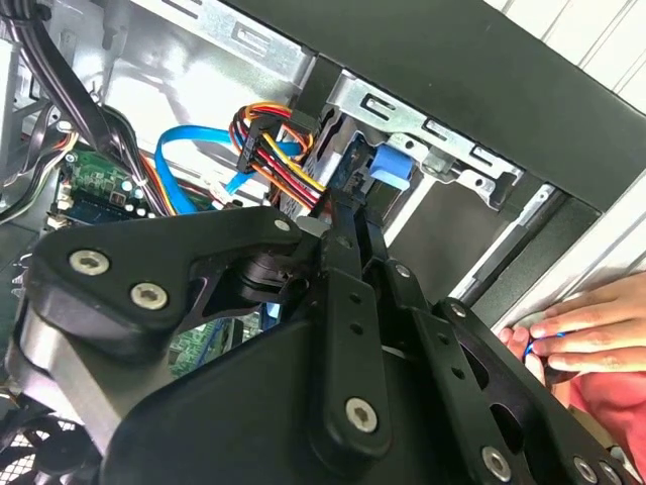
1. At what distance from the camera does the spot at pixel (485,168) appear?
155 mm
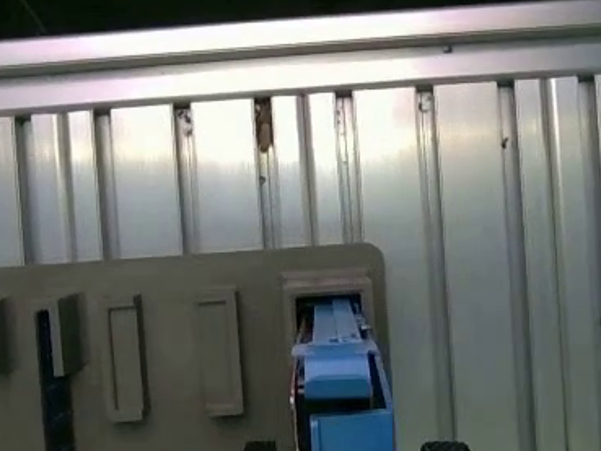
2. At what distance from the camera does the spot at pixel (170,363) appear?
314 mm
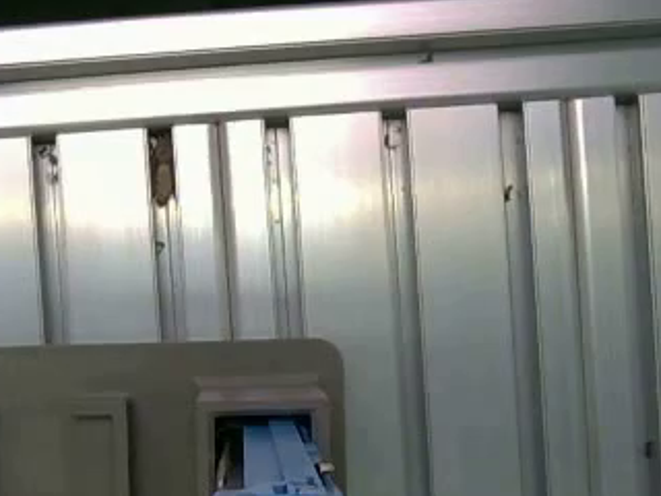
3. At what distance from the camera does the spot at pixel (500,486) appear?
287 mm
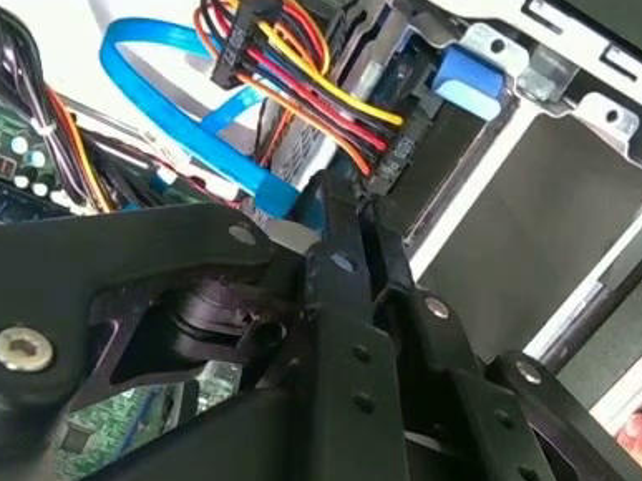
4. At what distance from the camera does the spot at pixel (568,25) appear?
146 mm
